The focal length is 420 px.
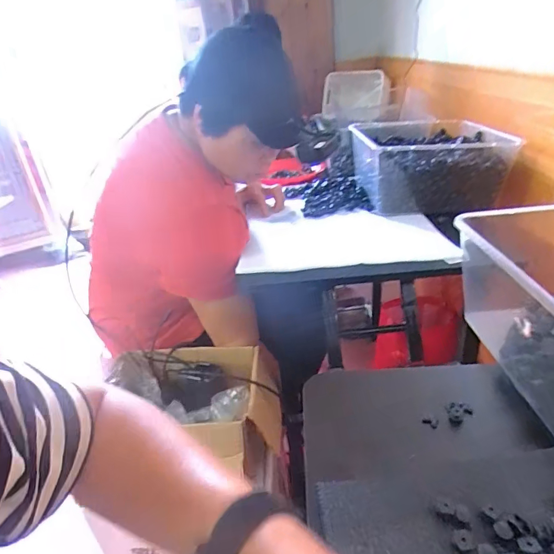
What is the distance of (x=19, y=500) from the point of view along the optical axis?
8.87 inches

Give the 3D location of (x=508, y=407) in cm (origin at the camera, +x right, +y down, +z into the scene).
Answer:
(23.7, 13.3, 42.8)

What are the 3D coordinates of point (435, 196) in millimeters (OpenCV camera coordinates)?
(328, -166, 867)

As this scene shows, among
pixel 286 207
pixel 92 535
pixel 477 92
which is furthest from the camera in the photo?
pixel 477 92

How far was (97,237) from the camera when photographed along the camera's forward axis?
2.644 feet

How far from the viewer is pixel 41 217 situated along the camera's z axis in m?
2.549

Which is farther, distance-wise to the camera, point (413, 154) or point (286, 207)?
point (286, 207)

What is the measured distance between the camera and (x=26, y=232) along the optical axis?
254.8 centimetres

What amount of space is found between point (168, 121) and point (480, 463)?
686mm

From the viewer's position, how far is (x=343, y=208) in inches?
37.68

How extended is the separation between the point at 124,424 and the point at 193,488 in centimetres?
7.2

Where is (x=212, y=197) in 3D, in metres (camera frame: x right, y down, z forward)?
(-0.111, -0.137, 0.725)

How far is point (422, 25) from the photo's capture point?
5.455ft

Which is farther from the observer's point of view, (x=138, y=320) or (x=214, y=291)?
(x=138, y=320)

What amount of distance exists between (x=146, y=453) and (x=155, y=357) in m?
0.540

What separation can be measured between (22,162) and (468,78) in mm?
2204

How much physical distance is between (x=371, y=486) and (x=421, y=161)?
709mm

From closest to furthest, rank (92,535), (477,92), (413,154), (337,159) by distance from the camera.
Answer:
(92,535)
(413,154)
(337,159)
(477,92)

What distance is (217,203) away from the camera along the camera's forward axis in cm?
73.0

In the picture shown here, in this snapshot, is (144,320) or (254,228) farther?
(254,228)

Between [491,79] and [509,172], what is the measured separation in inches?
24.82

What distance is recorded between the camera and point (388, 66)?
2.013 meters

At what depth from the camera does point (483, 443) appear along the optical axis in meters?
0.396
